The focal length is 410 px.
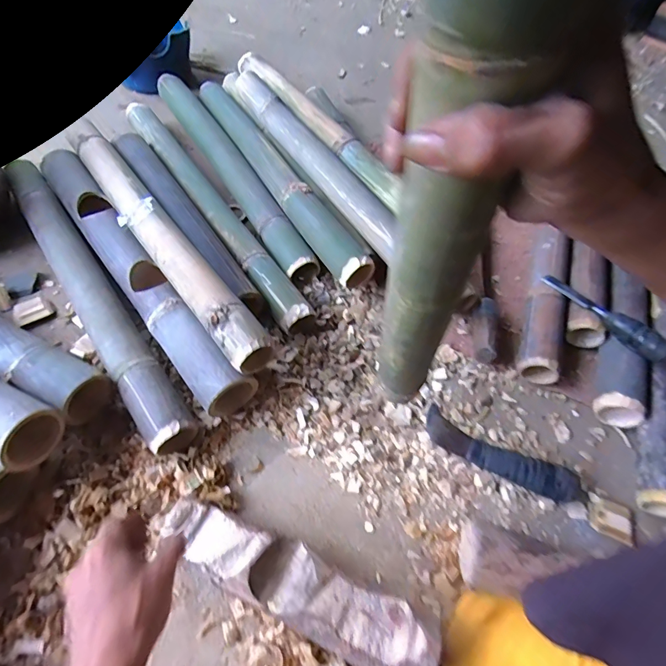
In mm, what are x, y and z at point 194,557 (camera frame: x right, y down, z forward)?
(-145, 235, 430)

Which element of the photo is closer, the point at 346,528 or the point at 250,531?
the point at 250,531

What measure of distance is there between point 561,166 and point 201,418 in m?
0.508

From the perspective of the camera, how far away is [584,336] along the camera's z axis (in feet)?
2.081

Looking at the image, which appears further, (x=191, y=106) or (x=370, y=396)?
(x=191, y=106)

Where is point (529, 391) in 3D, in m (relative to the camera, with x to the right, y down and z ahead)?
(0.296, 0.088, 0.619)

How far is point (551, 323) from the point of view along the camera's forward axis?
61.3cm

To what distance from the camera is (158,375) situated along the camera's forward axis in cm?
53.7

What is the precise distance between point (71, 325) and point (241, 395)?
301 millimetres

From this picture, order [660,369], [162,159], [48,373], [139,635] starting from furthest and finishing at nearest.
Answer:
[162,159]
[660,369]
[48,373]
[139,635]

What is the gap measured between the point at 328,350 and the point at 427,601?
34.2 cm

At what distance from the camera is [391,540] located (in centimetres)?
50.6

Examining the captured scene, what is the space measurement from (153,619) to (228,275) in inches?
16.82

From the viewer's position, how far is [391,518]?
519mm

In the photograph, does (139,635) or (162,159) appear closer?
(139,635)

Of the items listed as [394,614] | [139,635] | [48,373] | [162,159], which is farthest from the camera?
[162,159]

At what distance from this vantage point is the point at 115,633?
0.817 ft

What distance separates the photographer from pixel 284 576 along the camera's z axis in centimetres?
44.0

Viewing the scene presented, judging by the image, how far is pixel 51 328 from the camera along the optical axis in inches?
24.63

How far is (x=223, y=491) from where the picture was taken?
1.660ft

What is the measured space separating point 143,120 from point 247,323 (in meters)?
0.591

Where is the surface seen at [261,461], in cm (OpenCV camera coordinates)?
(-9.5, 17.1, 54.6)

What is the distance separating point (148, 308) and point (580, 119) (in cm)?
55.7
